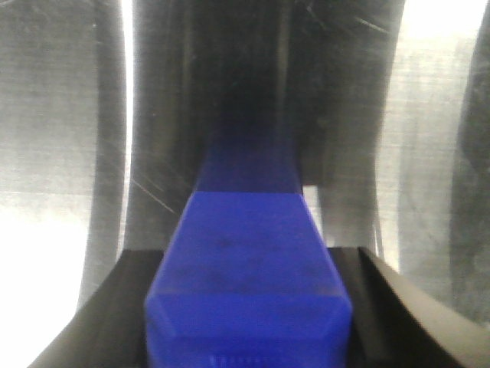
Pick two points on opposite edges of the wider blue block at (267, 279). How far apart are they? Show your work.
True size ≈ 3.8 cm
Edges: (155, 279), (339, 279)
Size in the image = 339 - 155 = 184 px
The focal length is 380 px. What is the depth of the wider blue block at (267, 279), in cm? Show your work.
Depth = focal length · true size / size in the image = 380 · 3.8 / 184 = 7.8 cm
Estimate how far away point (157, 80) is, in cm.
13.2
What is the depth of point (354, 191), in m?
0.141
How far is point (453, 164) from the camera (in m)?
0.139
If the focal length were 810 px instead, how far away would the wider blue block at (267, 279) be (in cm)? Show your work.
Depth = focal length · true size / size in the image = 810 · 3.8 / 184 = 16.7 cm
